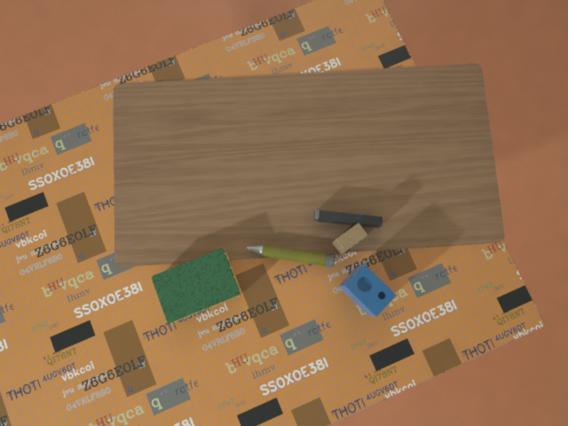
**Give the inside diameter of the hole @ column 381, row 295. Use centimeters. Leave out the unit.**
1

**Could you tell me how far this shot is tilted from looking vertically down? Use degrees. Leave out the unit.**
9

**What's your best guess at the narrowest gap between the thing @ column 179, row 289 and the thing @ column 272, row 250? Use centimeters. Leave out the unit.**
3

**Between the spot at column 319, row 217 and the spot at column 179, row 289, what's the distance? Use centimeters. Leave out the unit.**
23

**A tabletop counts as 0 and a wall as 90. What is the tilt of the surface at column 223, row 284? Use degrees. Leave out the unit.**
0

